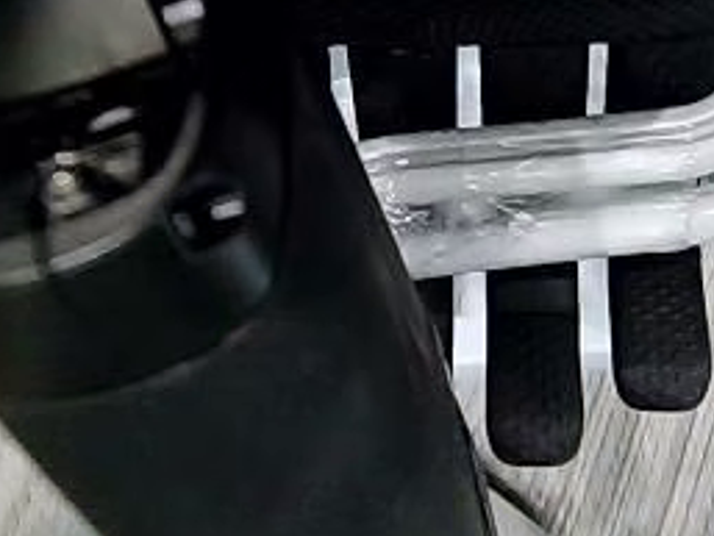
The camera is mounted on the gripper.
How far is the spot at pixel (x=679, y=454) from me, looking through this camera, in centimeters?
Roughly 60.6 cm.
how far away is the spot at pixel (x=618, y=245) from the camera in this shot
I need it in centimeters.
That's 11.6 cm.
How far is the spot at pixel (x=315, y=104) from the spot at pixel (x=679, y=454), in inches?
roughly 24.2 in
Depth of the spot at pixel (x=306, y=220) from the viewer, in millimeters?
Around 61 mm.
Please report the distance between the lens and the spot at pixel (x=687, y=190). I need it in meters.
It's about 0.116 m away.
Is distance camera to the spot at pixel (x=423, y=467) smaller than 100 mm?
yes
